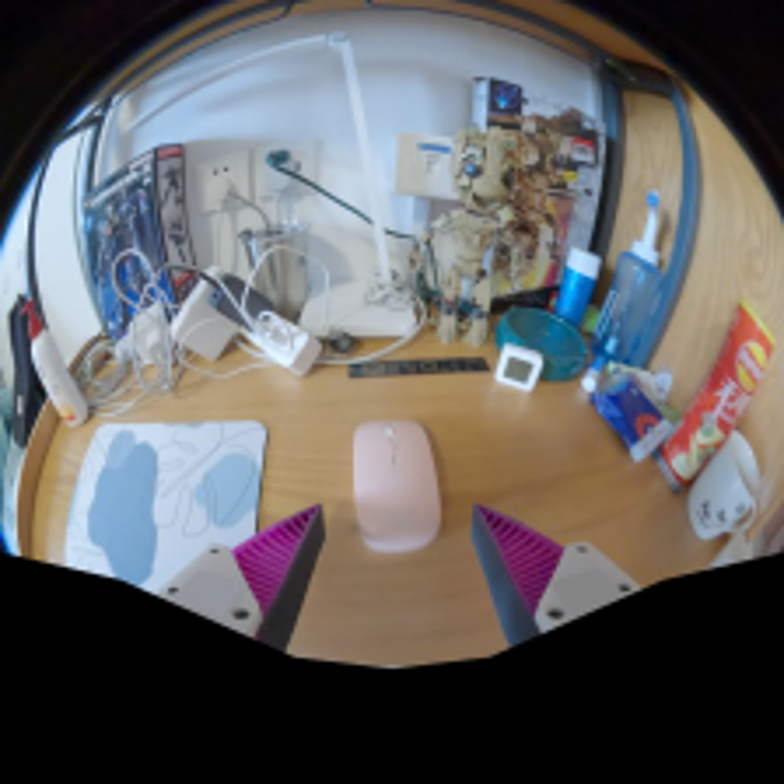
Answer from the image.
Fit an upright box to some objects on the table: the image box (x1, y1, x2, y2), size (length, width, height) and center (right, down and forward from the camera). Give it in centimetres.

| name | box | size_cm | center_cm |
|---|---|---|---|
| pink computer mouse | [354, 420, 441, 553] | [11.0, 6.1, 1.5] | [0.2, 6.8, 22.7] |

